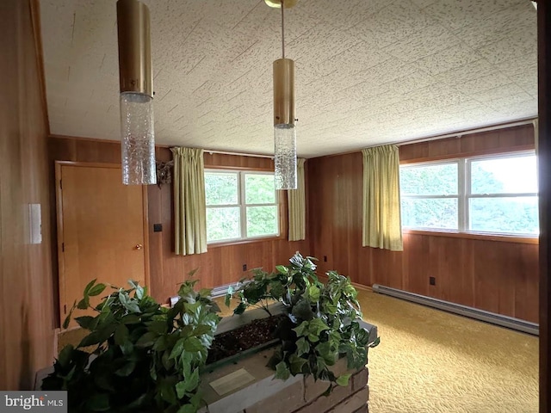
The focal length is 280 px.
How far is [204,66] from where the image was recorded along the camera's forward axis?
151cm

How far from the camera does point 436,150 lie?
344 cm

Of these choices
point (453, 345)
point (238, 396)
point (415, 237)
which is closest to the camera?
point (238, 396)

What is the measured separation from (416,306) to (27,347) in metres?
3.79

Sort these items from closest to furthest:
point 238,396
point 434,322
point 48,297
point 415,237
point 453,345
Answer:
point 238,396
point 48,297
point 453,345
point 434,322
point 415,237

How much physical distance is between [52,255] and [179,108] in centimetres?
214

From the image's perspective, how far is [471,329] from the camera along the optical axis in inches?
114

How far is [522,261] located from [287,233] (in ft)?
10.1

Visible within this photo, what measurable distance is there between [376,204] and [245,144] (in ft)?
6.64

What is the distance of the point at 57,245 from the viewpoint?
2.99m

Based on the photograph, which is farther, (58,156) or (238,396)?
(58,156)

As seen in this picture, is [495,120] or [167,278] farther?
[167,278]

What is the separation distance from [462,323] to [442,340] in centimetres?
55

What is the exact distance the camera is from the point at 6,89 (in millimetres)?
679

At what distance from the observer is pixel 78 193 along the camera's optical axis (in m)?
3.12

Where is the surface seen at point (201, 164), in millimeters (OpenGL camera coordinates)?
(-1021, 579, -3840)

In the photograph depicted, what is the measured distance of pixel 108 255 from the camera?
3.31m

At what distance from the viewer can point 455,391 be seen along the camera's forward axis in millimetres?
2021

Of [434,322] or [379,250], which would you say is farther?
[379,250]

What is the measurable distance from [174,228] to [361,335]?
3.24 meters

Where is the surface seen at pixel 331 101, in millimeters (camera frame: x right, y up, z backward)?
(425, 794, -2086)

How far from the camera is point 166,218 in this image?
12.2ft

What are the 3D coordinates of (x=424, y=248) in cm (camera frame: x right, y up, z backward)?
(193, -54, -361)
